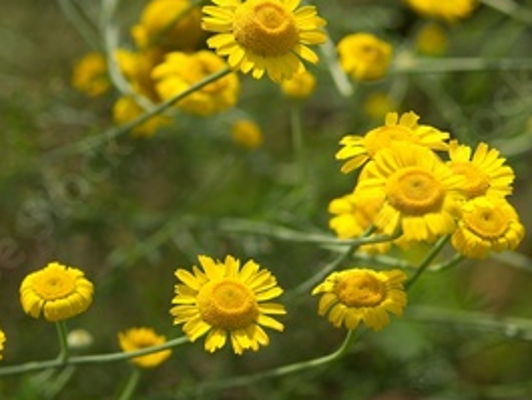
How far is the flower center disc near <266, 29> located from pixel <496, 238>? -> 8.0 centimetres
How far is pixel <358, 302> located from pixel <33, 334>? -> 21.3 centimetres
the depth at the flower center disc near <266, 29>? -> 55.2 centimetres
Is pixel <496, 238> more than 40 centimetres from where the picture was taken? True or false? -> True
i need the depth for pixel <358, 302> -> 53.5 centimetres
